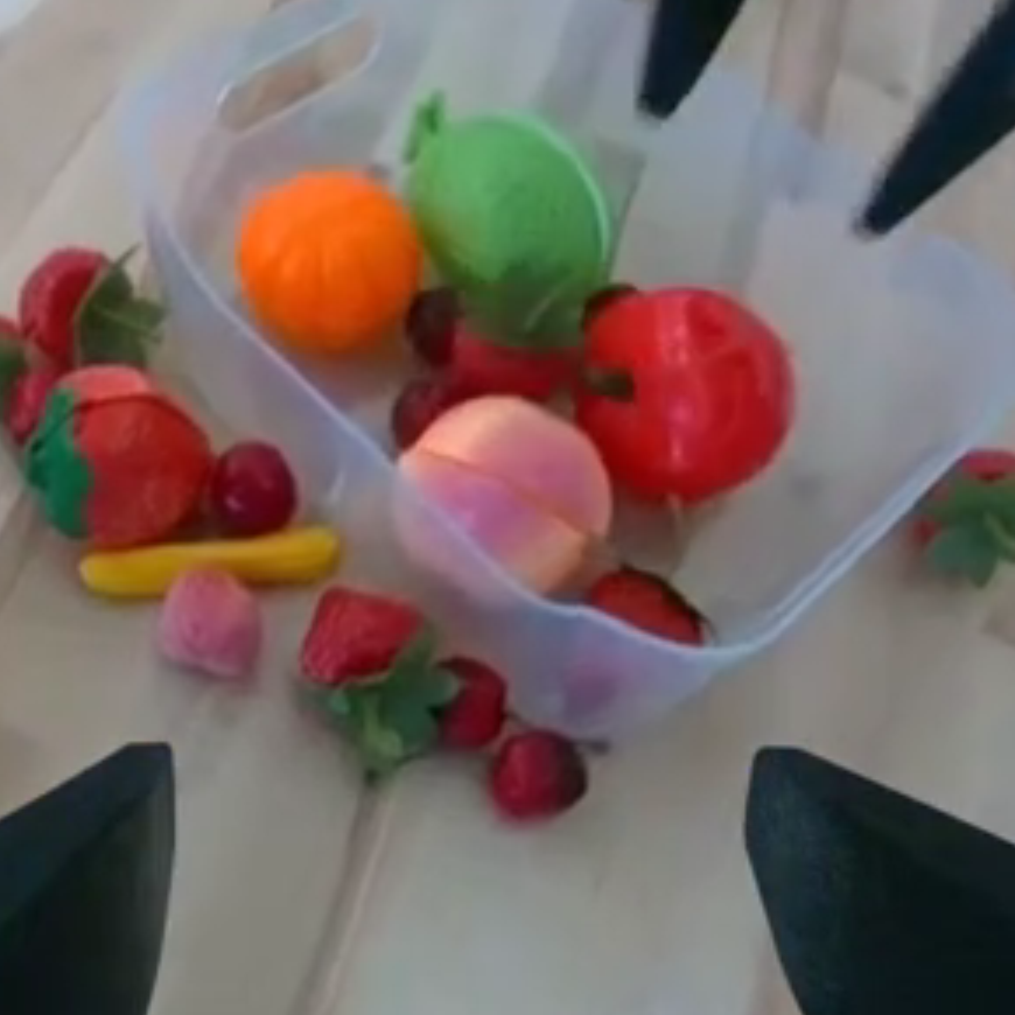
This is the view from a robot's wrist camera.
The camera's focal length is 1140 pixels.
| less depth (the big strawberry at (117,449) vs the tupperware) | the big strawberry |
| the tupperware at (901,320) → the red fruit at (250,491) length | 226 millimeters |
| the big strawberry at (117,449) width (real) | 44 millimeters |
| the red fruit at (250,491) camera range | 298 millimeters |
| the red fruit at (250,491) physical width | 23 millimeters |
